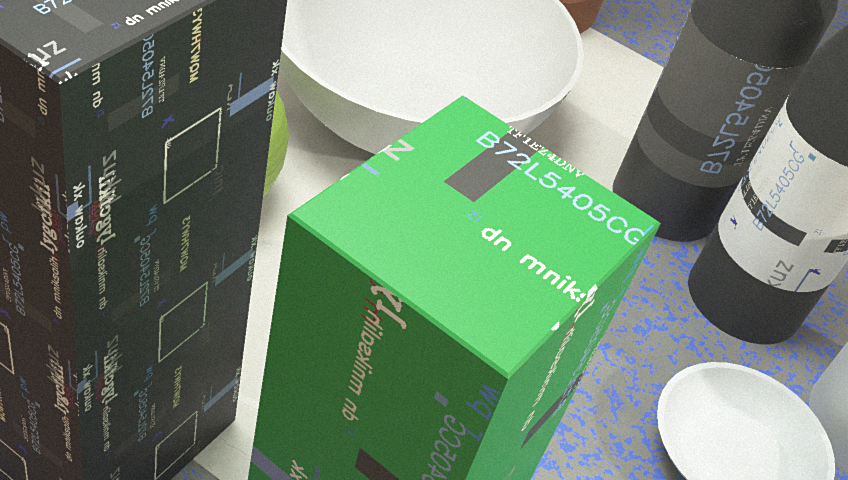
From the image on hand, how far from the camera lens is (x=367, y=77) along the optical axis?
1.965ft

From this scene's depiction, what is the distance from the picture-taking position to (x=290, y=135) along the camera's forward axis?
559 millimetres

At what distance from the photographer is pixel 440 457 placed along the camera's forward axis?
0.874 feet

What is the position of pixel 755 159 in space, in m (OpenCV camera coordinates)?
(0.151, -0.037, 0.487)

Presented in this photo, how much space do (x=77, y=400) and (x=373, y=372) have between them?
10.2cm

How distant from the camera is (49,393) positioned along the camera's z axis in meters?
0.323

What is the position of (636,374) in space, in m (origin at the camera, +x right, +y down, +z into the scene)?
(0.098, 0.062, 0.495)

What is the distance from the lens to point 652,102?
534 mm

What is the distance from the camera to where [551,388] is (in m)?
0.292

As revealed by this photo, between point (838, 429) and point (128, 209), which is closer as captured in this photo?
point (128, 209)

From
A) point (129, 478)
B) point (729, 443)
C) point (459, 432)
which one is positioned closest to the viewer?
point (459, 432)

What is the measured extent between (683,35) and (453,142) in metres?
0.257

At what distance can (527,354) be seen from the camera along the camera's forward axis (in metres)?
0.240

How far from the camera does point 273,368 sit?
296 millimetres

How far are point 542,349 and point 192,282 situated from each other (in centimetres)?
13.3

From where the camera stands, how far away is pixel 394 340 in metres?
0.254

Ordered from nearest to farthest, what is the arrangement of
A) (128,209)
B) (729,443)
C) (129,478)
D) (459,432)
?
1. (459,432)
2. (128,209)
3. (129,478)
4. (729,443)

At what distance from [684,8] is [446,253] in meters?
0.528

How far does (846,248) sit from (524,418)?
25.8 cm

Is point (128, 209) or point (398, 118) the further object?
point (398, 118)

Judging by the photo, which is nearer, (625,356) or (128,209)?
(128,209)

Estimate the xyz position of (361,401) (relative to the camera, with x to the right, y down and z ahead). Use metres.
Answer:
(-0.016, 0.042, 0.276)

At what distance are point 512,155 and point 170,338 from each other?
131 mm
